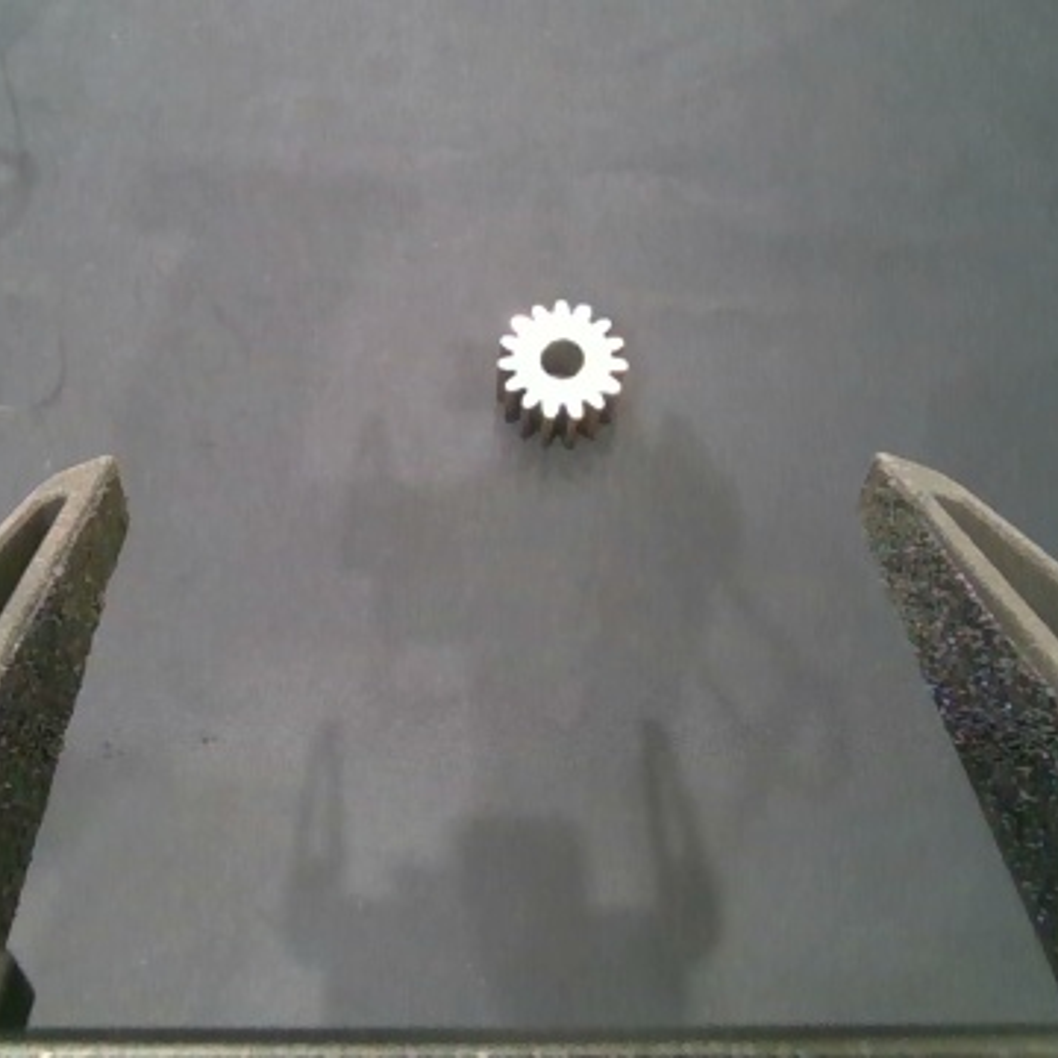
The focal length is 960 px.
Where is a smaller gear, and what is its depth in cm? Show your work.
Location: (562, 365)
Edges: (551, 443), (571, 306)
Size in the image = √((571 − 551)² + (443 − 306)²) = 138 px
Physical size ≈ 4.6 cm
Distance = focal length × physical size / size in the image = 960 × 4.6 / 138 = 32.0 cm
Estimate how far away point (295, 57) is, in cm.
38.3
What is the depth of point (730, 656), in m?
0.31
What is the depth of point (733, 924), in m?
0.29
